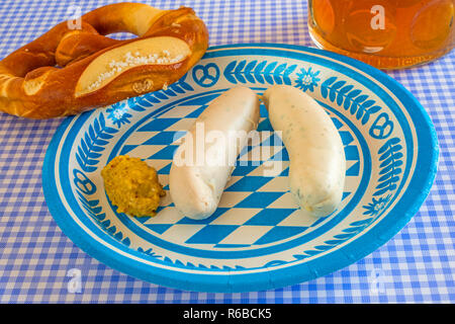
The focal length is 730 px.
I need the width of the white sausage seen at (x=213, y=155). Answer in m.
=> 0.033
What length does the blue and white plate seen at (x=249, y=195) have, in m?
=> 0.231
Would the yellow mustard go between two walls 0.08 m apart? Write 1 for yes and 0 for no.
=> 1
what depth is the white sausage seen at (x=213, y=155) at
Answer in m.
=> 0.419
